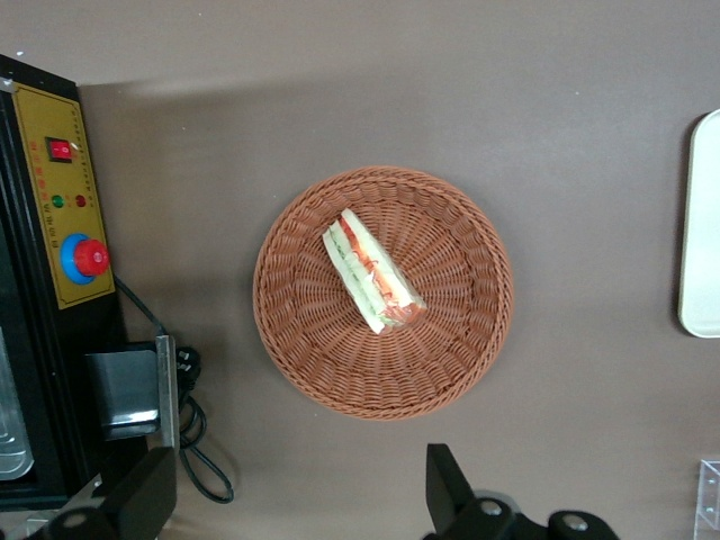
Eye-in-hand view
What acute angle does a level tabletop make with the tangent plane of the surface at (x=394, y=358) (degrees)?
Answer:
4
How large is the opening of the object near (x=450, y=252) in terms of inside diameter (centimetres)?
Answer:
27.2
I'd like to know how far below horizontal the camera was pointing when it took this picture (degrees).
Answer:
80
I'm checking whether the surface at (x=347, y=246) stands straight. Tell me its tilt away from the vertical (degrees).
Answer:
40
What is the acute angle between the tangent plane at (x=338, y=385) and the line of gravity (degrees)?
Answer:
34
